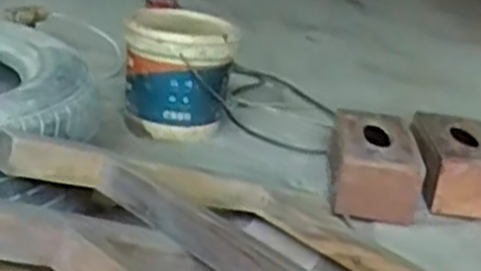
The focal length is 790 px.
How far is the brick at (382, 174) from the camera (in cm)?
134.6
